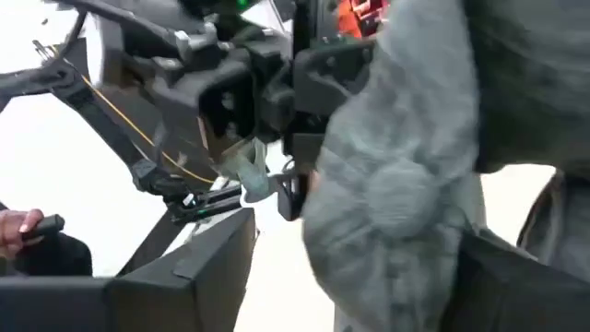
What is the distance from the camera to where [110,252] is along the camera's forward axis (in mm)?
2030

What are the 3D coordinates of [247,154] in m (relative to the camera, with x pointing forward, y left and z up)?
(0.457, 0.074, 0.021)

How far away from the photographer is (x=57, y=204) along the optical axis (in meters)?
1.834

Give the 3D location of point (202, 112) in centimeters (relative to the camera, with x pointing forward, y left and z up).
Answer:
(15.4, 4.9, 2.9)

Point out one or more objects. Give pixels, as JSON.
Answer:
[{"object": "cap", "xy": [406, 185]}]

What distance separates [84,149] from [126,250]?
30.52 inches

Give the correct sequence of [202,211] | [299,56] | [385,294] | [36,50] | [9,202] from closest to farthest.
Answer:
[385,294], [299,56], [202,211], [9,202], [36,50]

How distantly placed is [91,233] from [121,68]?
88.04 inches

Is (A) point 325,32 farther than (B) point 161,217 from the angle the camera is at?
No

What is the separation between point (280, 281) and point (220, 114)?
0.319 metres

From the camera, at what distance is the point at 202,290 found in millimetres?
63

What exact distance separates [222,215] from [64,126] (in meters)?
1.974

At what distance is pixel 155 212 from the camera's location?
2.445 meters

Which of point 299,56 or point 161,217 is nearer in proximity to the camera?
point 299,56

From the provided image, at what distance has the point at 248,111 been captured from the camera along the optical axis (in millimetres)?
181

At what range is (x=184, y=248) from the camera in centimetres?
7.2

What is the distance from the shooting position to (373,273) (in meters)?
0.075

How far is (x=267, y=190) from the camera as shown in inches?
20.08
